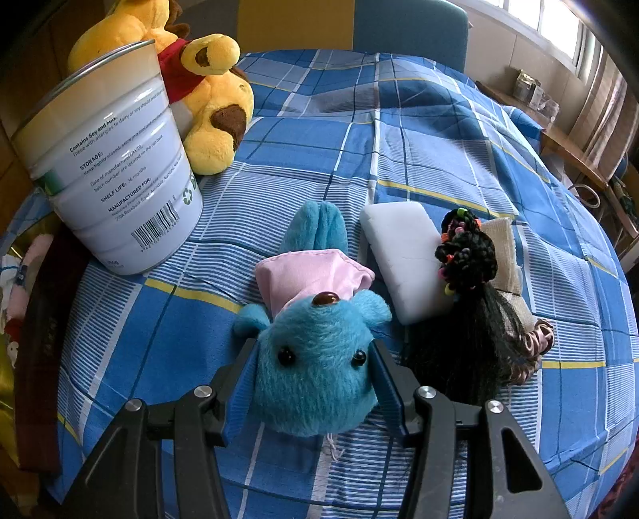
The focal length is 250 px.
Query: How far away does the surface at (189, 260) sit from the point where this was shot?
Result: around 178 millimeters
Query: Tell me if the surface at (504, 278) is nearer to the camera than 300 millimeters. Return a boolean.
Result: true
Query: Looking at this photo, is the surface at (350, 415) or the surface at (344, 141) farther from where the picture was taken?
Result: the surface at (344, 141)
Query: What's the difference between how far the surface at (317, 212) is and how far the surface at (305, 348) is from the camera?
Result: around 68 millimeters
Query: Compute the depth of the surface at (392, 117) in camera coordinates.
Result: around 311 millimeters
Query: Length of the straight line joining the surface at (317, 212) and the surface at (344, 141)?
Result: around 155 millimeters
